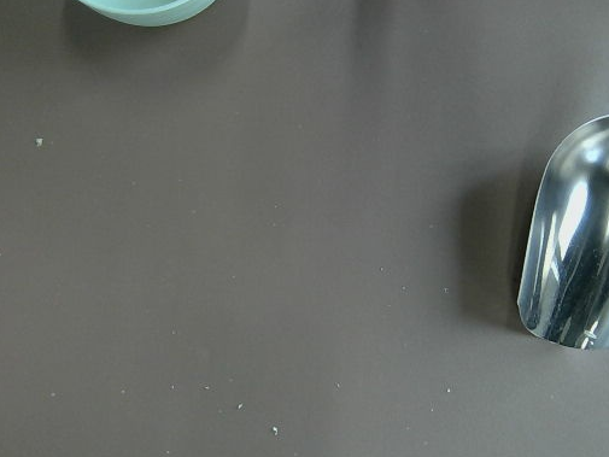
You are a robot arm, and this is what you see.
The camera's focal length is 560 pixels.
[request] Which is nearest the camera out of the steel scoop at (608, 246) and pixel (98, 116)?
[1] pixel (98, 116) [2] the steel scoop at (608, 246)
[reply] 2
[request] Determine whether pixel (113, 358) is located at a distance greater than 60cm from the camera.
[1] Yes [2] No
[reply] 2
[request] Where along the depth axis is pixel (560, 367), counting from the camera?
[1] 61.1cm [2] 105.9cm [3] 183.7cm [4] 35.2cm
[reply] 4
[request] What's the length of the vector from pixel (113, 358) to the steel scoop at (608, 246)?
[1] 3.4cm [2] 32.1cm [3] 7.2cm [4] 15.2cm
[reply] 2
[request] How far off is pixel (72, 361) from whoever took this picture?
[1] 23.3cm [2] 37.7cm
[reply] 2
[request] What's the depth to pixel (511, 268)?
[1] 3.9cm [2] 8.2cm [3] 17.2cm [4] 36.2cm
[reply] 4
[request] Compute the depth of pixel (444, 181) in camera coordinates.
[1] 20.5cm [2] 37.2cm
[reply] 2
